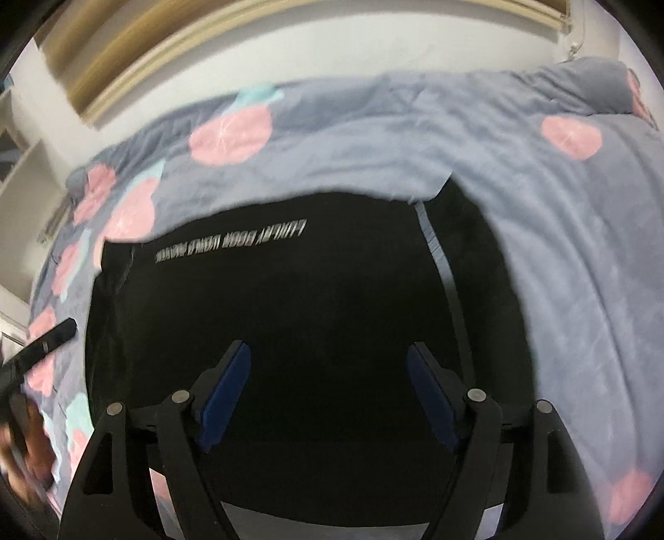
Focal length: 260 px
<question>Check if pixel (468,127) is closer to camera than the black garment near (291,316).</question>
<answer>no</answer>
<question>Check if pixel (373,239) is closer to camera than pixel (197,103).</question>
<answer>yes</answer>
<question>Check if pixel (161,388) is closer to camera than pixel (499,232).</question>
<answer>yes</answer>
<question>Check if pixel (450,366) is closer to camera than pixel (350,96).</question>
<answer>yes</answer>
